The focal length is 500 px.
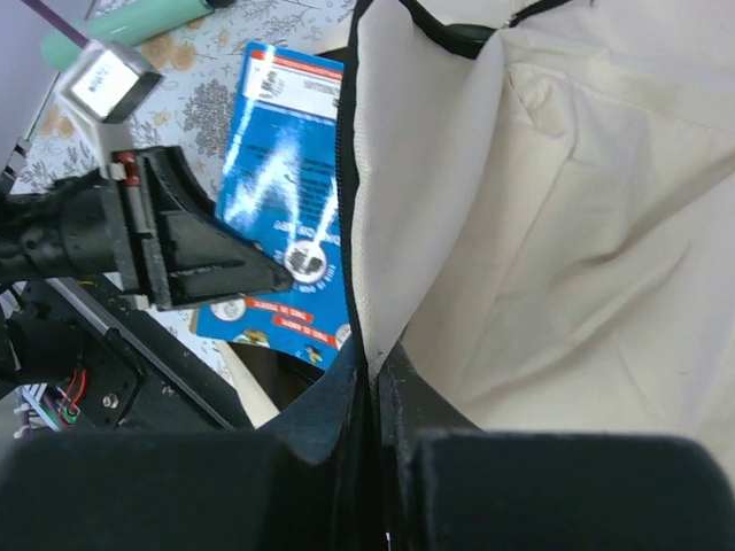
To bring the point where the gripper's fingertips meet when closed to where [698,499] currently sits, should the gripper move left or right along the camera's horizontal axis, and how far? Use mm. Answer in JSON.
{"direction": "right", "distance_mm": 19}

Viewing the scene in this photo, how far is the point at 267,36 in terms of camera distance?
0.46 meters

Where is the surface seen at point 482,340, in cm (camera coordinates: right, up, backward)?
(7.6, -4.2, -32.4)

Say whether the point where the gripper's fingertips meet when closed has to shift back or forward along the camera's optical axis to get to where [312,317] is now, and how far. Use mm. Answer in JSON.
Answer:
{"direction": "forward", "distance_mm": 189}

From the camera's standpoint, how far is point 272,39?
0.46 metres

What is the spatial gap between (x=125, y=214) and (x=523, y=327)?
0.832ft

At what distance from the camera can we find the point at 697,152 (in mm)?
303

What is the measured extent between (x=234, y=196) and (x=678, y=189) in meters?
0.28

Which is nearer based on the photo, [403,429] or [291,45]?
[403,429]

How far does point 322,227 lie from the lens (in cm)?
32.4

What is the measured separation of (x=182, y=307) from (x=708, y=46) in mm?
379

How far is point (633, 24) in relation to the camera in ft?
1.09

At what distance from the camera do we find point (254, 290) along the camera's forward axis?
330 millimetres

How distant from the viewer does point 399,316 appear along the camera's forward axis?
13.6 centimetres

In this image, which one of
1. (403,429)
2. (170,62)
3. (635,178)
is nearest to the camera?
(403,429)

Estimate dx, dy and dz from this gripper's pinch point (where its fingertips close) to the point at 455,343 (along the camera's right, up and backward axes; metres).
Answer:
(0.056, -0.025, -0.174)

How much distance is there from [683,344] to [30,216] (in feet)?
1.30

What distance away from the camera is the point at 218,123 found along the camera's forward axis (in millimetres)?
474

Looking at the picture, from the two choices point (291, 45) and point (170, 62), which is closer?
point (291, 45)

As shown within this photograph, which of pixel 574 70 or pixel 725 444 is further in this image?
pixel 574 70

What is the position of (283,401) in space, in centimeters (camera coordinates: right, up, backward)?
(-6.0, -8.9, -35.2)

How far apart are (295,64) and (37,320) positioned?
1.185ft

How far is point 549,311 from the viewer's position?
1.035ft

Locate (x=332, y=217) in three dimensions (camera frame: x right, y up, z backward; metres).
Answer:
(-0.022, 0.037, -0.321)

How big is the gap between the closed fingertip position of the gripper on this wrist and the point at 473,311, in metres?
0.19

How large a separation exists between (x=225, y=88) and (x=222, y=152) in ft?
0.21

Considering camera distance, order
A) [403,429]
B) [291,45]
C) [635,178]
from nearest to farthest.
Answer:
[403,429] < [635,178] < [291,45]
